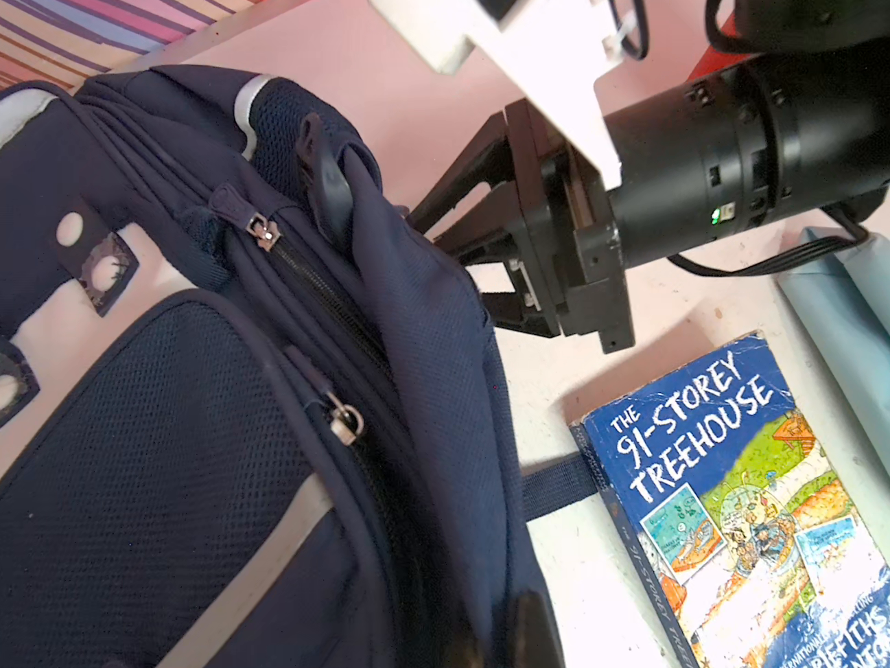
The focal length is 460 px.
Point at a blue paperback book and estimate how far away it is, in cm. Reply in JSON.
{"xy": [797, 631], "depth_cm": 25.4}
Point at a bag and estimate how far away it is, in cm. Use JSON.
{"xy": [60, 614], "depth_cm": 14.4}
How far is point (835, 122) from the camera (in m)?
0.150
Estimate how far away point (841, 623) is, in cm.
25.8
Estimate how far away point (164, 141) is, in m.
0.211
